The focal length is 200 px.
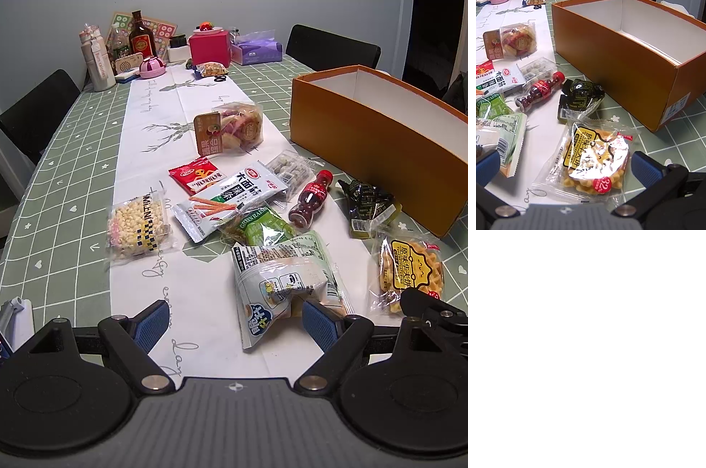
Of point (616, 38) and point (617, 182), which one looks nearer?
point (617, 182)

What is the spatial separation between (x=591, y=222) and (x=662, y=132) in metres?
0.26

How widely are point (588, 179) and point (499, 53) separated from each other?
0.35m

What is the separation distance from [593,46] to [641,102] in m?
0.12

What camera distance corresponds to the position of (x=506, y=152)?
0.22 meters

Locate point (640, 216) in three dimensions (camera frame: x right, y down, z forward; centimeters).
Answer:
(1.6, 3.2, 5.8)

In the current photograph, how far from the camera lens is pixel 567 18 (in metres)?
0.35

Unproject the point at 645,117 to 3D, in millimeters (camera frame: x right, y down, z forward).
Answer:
(80, 3, 291)

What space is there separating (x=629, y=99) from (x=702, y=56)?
0.421 ft

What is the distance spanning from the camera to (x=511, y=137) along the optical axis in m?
0.24

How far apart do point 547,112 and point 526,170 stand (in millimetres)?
104

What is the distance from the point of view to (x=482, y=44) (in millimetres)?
492

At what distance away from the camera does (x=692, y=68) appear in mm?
241

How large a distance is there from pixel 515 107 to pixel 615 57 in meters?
0.18

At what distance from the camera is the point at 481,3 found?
789 mm

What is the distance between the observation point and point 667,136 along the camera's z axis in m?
0.29

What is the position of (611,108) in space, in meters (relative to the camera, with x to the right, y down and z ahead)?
(0.034, -0.010, 0.328)

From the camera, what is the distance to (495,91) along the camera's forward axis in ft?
1.05

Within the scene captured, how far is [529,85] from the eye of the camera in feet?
1.15

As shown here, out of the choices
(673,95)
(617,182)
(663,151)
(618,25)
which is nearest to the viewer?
(617,182)

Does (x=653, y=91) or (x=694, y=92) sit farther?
(x=694, y=92)

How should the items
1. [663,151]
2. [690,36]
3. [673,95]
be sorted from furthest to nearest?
[690,36]
[663,151]
[673,95]
